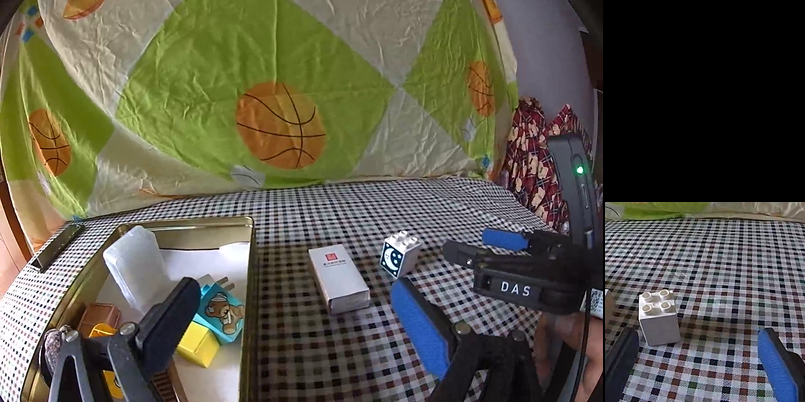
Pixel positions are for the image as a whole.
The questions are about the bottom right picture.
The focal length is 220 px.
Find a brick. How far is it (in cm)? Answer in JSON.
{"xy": [659, 319], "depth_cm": 17.2}
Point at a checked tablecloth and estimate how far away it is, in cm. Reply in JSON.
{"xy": [802, 296], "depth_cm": 23.0}
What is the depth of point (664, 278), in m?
0.271
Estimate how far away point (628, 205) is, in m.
0.379
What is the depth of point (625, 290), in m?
0.256
